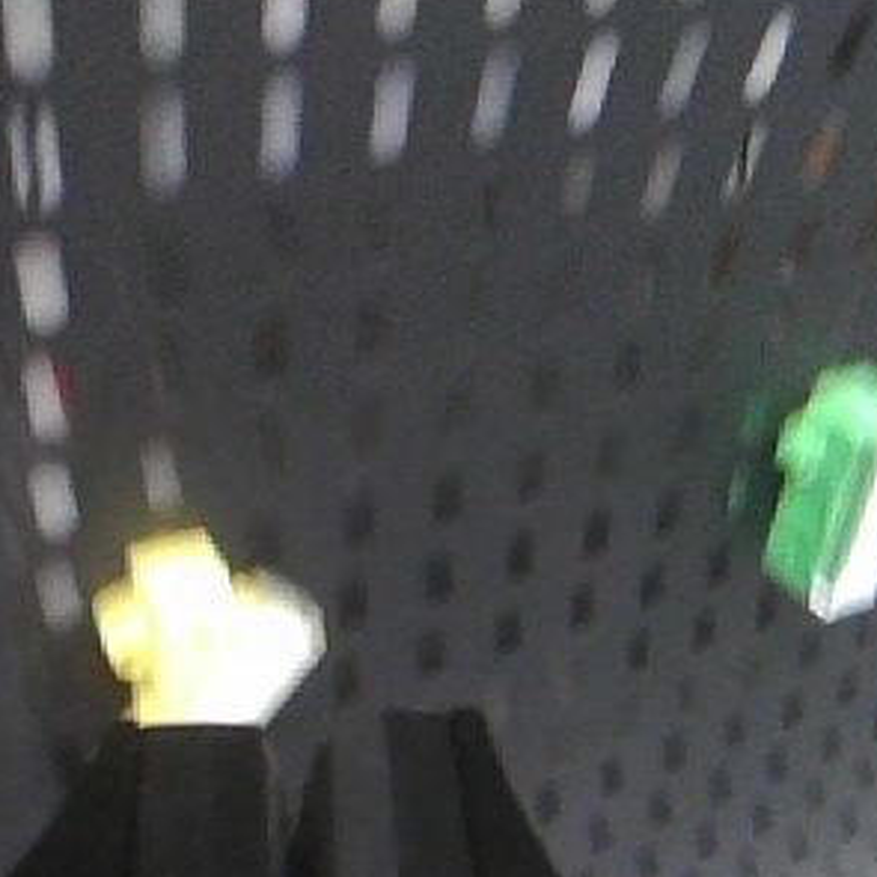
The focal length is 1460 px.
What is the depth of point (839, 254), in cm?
24.5
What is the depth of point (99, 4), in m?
0.168
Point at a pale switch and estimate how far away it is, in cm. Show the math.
Position in the image: (203, 640)
Edge pixels: (107, 582), (285, 701)
Apparent size = sqrt((285 - 107)**2 + (701 - 582)**2) = 214 px
Physical size ~ 3.1 cm
Distance = focal length * physical size / apparent size = 1460 * 3.1 / 214 = 21.1 cm
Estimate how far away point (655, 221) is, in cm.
22.1
